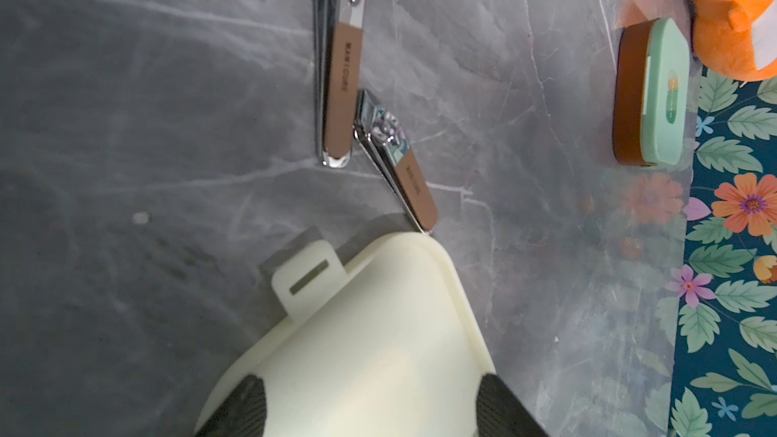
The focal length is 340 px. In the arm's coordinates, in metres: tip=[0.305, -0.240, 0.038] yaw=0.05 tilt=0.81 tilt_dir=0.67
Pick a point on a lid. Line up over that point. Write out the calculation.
Lid: pixel (369, 340)
Where the gripper would land: (332, 361)
Error right in the picture ≈ 0.015 m
Error up in the picture ≈ 0.002 m
Picture right, in the arm's axes = (cos(yaw), sin(yaw)) = (cos(0.05), sin(0.05)) = (0.999, 0.050)
Picture up, in the arm's axes = (-sin(yaw), cos(yaw)) = (-0.050, 0.999)
Move = error right × picture right + error up × picture up = 0.015 × (0.999, 0.050) + 0.002 × (-0.050, 0.999) = (0.015, 0.003) m
New position = tip + move = (0.305, -0.240) + (0.015, 0.003) = (0.320, -0.237) m
Distance to move = √(0.015² + 0.003²) = 0.015 m
Lined up before moving (within 0.02 m)? 0.015 < 0.02, so yes
